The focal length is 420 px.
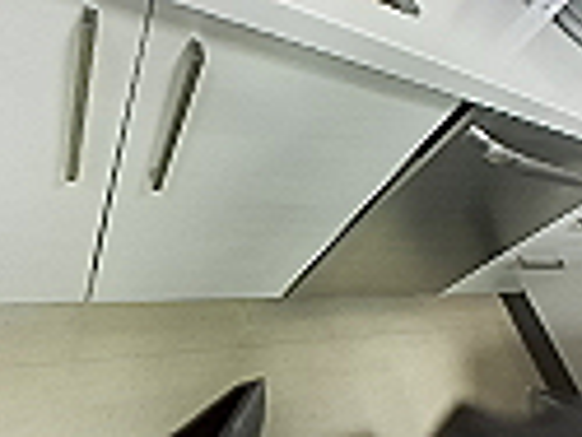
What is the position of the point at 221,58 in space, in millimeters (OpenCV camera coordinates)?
(-82, -192, 512)

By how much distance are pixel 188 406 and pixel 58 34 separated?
85.4 cm

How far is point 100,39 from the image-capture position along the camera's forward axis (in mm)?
471

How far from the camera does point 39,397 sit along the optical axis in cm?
92.7

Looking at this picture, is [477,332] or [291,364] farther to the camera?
[477,332]

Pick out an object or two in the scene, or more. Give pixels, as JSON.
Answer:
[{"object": "white cabinet doors", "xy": [225, 174]}]

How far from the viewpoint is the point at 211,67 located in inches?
20.49

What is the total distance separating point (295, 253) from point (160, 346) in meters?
0.419

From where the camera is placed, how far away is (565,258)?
1405 mm

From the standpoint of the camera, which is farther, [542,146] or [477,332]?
[477,332]

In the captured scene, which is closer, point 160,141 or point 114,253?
point 160,141

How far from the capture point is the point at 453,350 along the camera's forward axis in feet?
4.919

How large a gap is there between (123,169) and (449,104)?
50.8 centimetres

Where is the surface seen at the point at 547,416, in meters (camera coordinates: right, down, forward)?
(0.080, 0.062, 0.126)

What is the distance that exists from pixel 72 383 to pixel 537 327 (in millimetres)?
1601

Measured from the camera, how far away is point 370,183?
79.9 cm

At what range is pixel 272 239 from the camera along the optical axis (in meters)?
0.914

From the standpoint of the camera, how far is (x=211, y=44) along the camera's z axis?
49.3 cm
